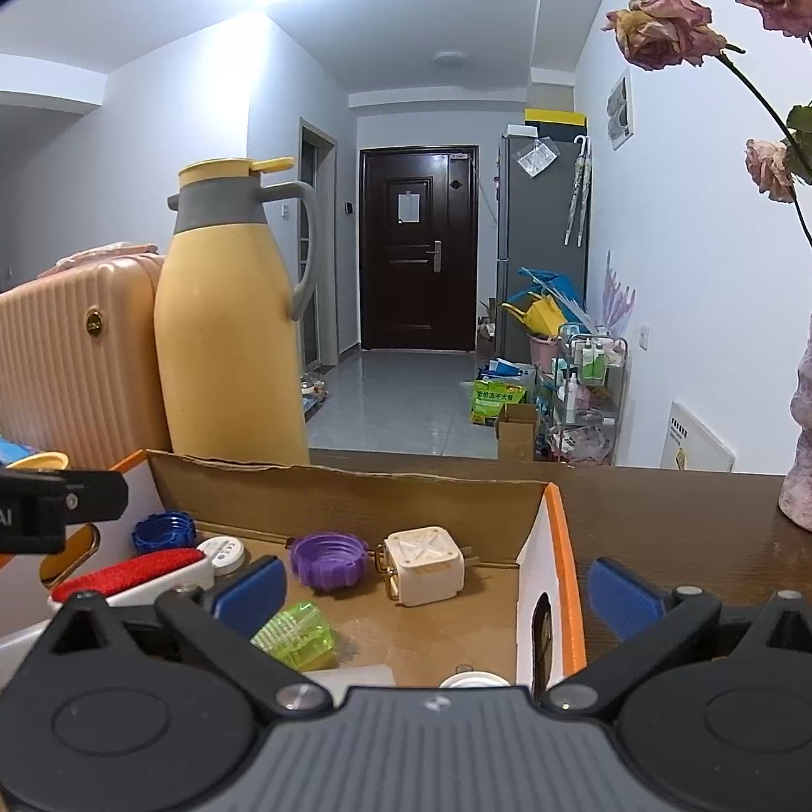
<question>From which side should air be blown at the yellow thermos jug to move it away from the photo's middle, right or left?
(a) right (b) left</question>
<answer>(a) right</answer>
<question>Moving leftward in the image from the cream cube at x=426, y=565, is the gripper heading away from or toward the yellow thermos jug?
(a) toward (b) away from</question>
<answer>(a) toward</answer>
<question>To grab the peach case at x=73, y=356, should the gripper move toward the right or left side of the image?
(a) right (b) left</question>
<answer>(b) left</answer>
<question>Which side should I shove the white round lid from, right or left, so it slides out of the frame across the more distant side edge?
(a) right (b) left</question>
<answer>(b) left</answer>
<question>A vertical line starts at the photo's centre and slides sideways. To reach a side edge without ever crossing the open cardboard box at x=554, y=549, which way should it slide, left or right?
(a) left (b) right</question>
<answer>(a) left</answer>
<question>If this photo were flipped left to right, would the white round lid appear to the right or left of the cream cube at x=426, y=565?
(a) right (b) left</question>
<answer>(a) right</answer>
